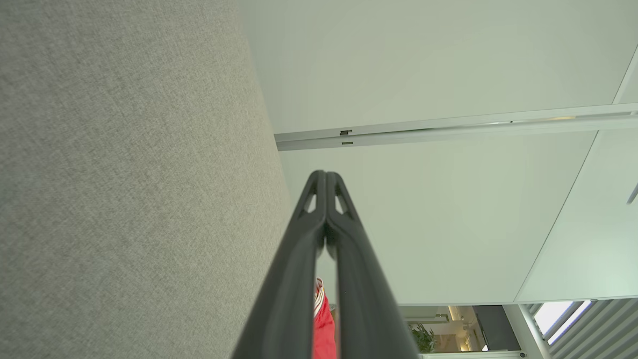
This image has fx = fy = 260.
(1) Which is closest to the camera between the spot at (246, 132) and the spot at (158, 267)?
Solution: The spot at (158, 267).
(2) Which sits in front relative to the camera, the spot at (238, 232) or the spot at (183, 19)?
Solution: The spot at (183, 19).
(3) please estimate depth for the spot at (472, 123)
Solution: Around 647 mm.
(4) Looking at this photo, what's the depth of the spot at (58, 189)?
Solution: Around 118 mm.
